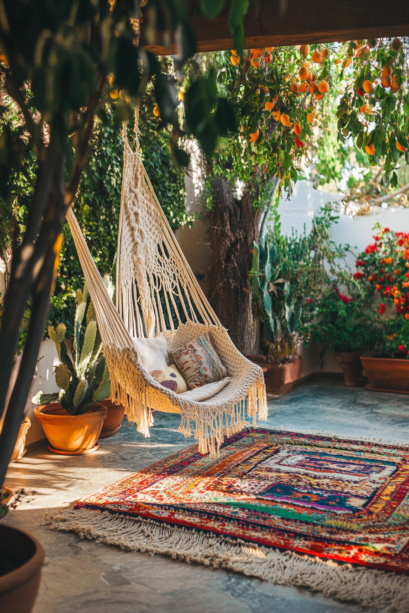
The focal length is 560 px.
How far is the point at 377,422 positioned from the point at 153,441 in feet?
4.80

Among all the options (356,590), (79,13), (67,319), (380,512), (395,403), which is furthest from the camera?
(395,403)

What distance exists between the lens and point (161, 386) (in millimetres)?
2381

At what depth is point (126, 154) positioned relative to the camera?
302 cm

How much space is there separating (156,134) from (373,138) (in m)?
2.10

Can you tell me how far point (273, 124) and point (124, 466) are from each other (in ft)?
8.63

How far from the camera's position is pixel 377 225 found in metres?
5.07

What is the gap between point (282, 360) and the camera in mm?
4578

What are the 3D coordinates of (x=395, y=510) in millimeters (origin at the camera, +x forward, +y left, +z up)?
(2203, -754, -802)

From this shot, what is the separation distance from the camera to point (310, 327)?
16.6 ft

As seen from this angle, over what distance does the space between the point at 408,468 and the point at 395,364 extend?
2005 mm

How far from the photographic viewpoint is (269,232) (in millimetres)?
4746

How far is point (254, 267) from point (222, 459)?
6.19ft

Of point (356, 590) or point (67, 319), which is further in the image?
point (67, 319)

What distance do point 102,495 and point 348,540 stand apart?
1.01 metres

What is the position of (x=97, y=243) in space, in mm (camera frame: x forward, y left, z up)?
(3508, 668, 393)

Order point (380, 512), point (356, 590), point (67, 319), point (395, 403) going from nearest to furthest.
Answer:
1. point (356, 590)
2. point (380, 512)
3. point (67, 319)
4. point (395, 403)

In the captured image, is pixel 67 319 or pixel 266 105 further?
pixel 67 319

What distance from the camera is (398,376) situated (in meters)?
4.61

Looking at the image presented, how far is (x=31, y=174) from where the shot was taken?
291cm

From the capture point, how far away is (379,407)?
13.4ft

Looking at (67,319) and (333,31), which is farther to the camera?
(67,319)

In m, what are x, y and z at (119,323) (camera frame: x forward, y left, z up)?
(2.54, 0.39, -0.08)
